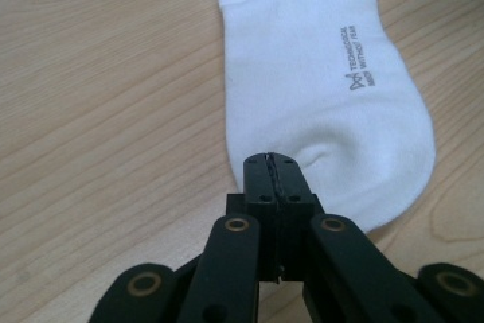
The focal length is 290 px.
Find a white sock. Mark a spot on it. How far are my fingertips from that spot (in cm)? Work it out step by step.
Where the fingertips would meet: at (263, 181), depth ~ 11.4 cm
White sock: at (326, 106), depth ~ 11.3 cm
Ahead = object depth - fingertip depth = 11.3 - 11.4 = -0.1 cm
Right of the fingertips ~ 2.5 cm
Down from the fingertips ~ -2.9 cm
Distance = sqrt(ahead**2 + right**2 + down**2) = sqrt((-0.1)**2 + 2.5**2 + (-2.9)**2) = 3.8 cm
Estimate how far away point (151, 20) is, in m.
0.167
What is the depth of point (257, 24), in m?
0.150
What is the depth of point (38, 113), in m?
0.149
